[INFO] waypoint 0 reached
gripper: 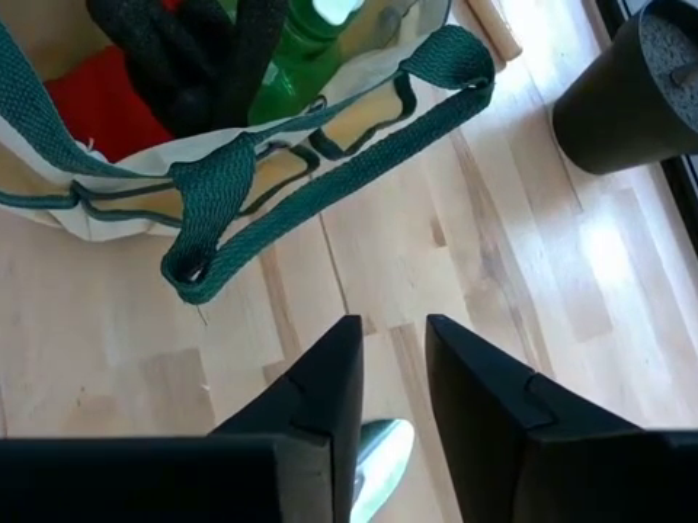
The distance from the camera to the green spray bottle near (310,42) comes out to 20.3 centimetres.
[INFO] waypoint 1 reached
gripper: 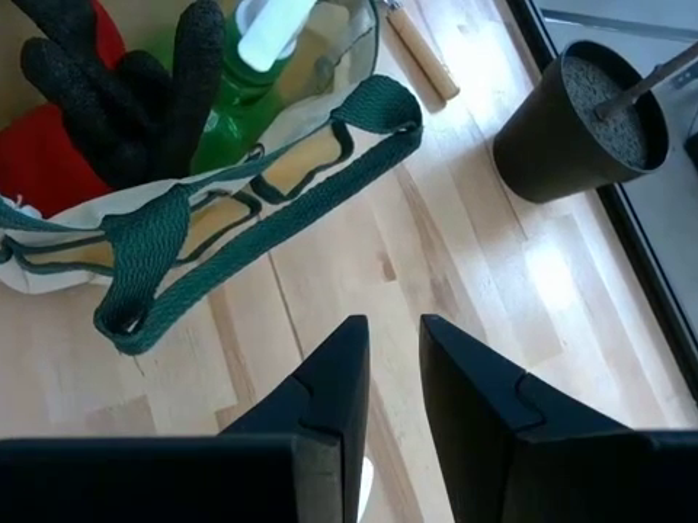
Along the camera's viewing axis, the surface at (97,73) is 17.7 centimetres out.
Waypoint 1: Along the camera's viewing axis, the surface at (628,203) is 46.3 centimetres out.
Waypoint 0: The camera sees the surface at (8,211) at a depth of 23.7 centimetres.
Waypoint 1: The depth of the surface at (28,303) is 23.9 centimetres.
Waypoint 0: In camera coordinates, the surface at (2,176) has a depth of 15.6 centimetres.
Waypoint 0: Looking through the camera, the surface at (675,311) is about 40.3 centimetres away.
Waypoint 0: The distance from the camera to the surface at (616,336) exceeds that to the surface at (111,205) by 20.6 centimetres.
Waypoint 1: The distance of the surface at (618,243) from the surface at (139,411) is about 44.9 centimetres.
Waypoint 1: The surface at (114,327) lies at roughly 13.7 centimetres from the camera.
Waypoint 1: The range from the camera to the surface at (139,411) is 24.5 centimetres.
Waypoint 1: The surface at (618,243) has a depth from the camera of 46.7 centimetres.
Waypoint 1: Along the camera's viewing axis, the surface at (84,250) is 15.2 centimetres out.
